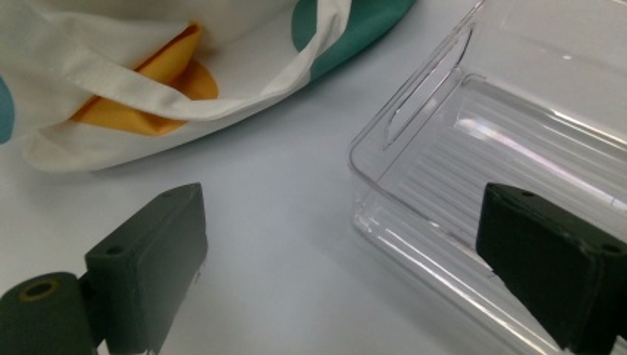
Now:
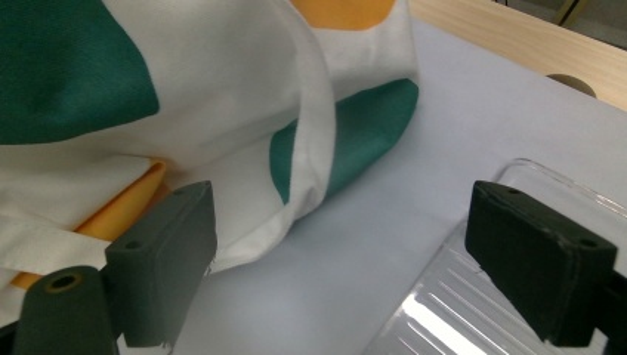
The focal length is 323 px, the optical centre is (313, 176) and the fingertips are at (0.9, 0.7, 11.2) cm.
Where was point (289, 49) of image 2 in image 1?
out of view
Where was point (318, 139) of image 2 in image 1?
out of view
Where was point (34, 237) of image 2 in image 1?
[97, 65]
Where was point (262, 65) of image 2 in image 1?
out of view
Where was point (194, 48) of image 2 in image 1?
out of view
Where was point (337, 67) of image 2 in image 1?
out of view
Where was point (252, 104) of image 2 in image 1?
out of view
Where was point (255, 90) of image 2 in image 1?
out of view
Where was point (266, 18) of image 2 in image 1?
out of view
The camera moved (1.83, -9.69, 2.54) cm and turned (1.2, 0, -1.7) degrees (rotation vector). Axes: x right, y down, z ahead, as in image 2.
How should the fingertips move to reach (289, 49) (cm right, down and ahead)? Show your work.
In image 1: out of view, so can't triangulate
Depth ≈ 15.8 cm
Right of the camera = (x − centre x) × depth ÷ focal length = (289 − 313) × 15.8 ÷ 323 = -1.2 cm
Down from the camera = (y − centre y) × depth ÷ focal length = (49 − 176) × 15.8 ÷ 323 = -6.2 cm
Offset = (right, down, depth) − fingertips = (-1.2, -6.2, 15.8) − (0.9, 0.7, 11.2) = (-2.1, -6.9, 4.6) cm
Is that point where the fingertips would close? no
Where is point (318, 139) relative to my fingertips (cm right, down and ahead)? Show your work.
In image 1: out of view, so can't triangulate
Depth ≈ 17.0 cm
Right of the camera = (x − centre x) × depth ÷ focal length = (318 − 313) × 17.0 ÷ 323 = 0.3 cm
Down from the camera = (y − centre y) × depth ÷ focal length = (139 − 176) × 17.0 ÷ 323 = -1.9 cm
Offset = (right, down, depth) − fingertips = (0.3, -1.9, 17.0) − (0.9, 0.7, 11.2) = (-0.6, -2.6, 5.8) cm
Is that point where the fingertips would close? no
